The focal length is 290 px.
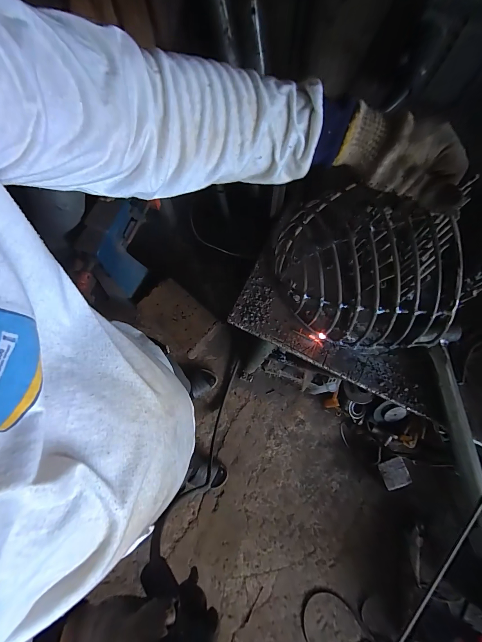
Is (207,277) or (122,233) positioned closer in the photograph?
(122,233)

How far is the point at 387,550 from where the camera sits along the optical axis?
1064 mm

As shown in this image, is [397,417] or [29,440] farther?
[397,417]

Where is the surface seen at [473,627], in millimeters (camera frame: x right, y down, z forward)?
(821, 1082, 1021)

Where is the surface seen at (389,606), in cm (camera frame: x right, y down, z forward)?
(52.8, 101.5, 102.8)

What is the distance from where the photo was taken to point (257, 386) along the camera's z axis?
123.6cm

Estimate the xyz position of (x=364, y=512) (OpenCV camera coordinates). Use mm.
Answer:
(475, 736, 1110)

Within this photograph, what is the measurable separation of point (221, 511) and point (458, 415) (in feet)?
3.398

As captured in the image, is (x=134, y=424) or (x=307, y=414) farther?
(x=307, y=414)

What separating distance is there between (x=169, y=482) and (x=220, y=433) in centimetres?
93.6

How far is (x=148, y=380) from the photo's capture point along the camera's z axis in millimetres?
291

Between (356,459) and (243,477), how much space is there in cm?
45.9

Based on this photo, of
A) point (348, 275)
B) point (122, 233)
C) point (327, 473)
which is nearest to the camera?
point (348, 275)

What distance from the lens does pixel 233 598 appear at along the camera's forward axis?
1.038m

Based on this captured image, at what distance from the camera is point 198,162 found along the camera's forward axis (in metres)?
0.277

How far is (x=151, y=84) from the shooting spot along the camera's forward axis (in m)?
0.223

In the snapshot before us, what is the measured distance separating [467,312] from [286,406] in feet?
2.958

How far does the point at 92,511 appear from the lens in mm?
222

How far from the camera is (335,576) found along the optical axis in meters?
1.059

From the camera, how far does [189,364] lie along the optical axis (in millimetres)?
1273

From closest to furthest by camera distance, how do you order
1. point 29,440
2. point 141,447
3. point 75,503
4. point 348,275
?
point 29,440
point 75,503
point 141,447
point 348,275

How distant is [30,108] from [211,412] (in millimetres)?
1152

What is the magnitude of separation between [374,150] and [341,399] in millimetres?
1001
